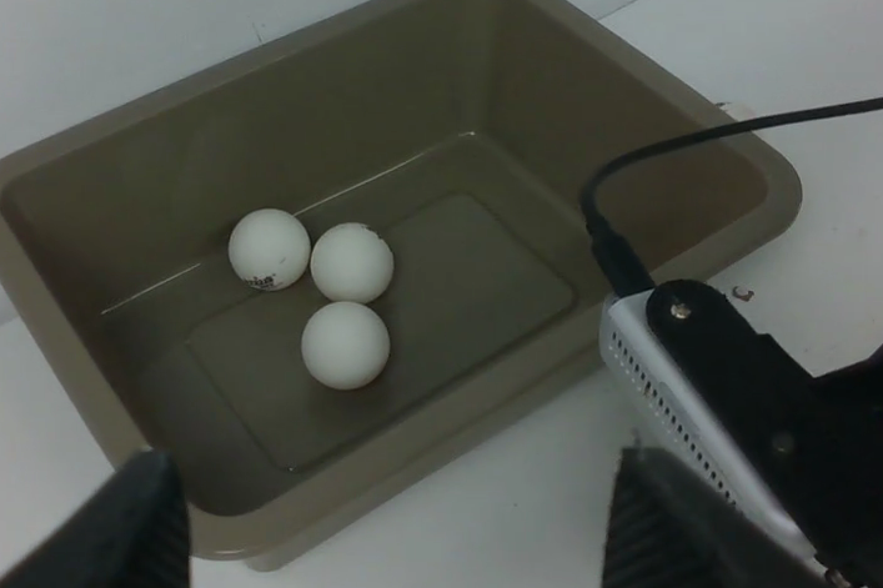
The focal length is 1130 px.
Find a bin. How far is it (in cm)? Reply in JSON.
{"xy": [441, 64], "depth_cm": 59.4}
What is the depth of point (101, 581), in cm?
8.8
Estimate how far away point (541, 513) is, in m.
0.476
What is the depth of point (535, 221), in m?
0.588
